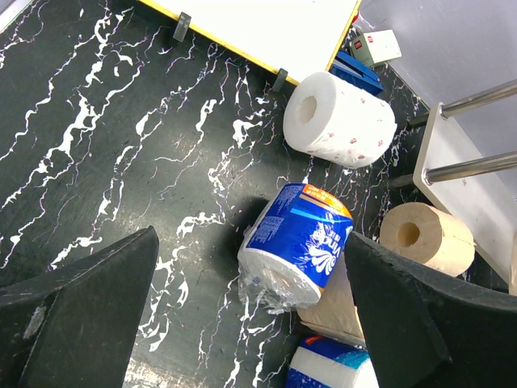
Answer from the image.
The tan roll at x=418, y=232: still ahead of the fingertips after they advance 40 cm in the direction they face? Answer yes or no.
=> No
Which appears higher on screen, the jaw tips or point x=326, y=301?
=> The jaw tips
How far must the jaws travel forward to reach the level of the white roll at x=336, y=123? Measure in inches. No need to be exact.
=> 9 in
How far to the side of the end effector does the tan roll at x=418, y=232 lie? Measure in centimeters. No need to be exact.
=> 26 cm to the right
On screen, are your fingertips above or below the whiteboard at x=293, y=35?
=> Below
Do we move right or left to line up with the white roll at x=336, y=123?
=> Right
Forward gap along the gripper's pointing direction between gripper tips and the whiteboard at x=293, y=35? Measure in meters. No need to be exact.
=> 0.36 m
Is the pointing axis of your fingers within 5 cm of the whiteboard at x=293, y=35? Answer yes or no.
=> No
